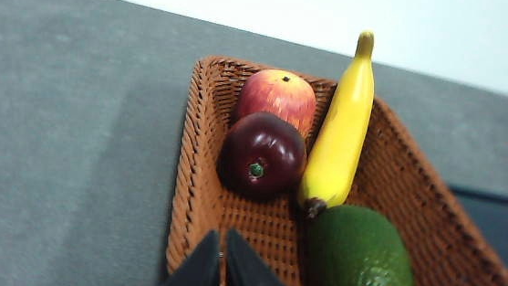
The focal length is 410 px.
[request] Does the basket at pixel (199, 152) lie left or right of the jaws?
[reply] left
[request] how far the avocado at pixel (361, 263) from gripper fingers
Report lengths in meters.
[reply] 0.13 m
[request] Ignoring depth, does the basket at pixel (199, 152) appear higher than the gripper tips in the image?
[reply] yes
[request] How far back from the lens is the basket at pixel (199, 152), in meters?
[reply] 0.26 m
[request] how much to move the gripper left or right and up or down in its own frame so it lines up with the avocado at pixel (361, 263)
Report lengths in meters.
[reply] 0.07 m right, 0.07 m down
